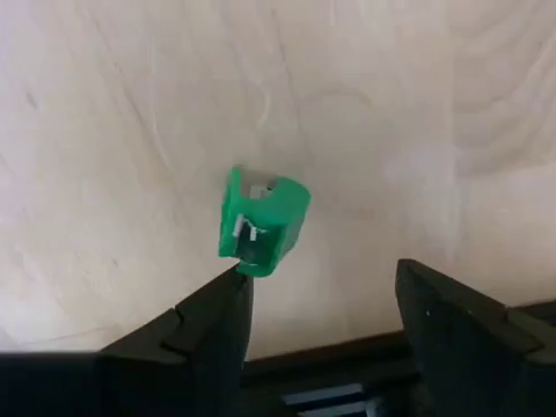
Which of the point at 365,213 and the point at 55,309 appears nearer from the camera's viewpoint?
the point at 365,213

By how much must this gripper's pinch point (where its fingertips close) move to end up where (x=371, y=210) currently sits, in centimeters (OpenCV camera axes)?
(1.9, -1.8, 2.2)

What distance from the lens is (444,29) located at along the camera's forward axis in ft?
0.337

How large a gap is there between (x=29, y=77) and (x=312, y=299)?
12.1 centimetres

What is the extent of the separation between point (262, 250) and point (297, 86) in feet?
0.161

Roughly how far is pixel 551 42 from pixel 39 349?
0.727 feet

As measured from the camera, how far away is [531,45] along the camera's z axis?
0.105 m

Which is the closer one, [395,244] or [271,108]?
[271,108]

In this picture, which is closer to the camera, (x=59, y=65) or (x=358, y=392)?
(x=59, y=65)

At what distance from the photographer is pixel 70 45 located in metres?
0.105

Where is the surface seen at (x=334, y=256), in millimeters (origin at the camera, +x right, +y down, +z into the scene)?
(21, 18, 141)

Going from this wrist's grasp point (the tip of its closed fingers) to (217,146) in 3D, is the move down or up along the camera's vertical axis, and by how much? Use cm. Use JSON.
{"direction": "up", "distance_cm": 3.9}

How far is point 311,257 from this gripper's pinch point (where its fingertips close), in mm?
33

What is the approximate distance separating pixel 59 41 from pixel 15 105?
0.025 meters

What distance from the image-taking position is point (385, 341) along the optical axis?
0.161m

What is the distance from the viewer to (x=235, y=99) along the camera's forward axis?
0.368 ft

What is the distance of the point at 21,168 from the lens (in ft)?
0.403

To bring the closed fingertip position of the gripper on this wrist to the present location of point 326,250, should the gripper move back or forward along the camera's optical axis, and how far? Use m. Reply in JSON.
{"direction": "forward", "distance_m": 0.031}

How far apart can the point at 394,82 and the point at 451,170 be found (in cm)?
3.7

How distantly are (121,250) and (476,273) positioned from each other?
5.41 inches

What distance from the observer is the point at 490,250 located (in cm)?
14.1

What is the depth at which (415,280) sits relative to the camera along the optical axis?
0.296ft

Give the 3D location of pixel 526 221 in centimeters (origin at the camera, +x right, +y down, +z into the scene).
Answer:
(9.1, 0.5, 13.4)

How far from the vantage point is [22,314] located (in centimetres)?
15.5

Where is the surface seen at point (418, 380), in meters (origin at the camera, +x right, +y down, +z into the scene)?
(0.060, 0.073, 0.155)
